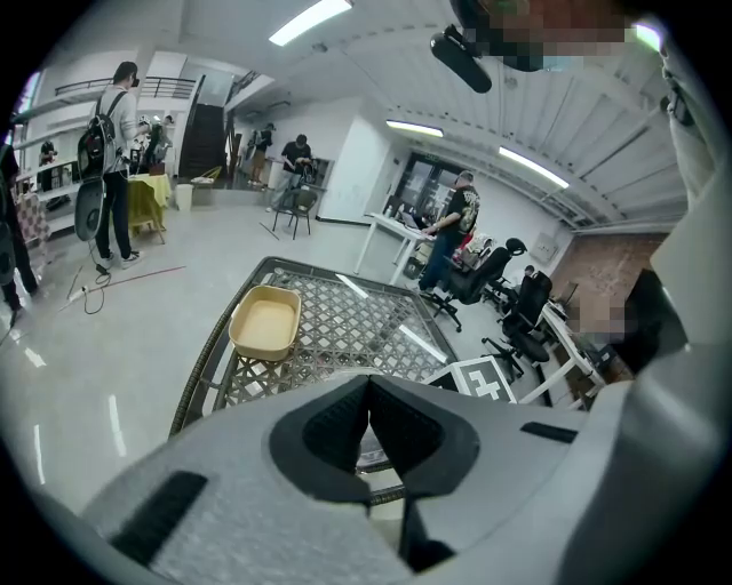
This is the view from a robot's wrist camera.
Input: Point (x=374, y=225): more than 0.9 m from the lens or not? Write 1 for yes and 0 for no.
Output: 1
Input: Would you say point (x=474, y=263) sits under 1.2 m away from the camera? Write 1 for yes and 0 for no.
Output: 0
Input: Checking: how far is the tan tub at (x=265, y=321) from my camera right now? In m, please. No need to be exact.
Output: Looks like 0.3 m.
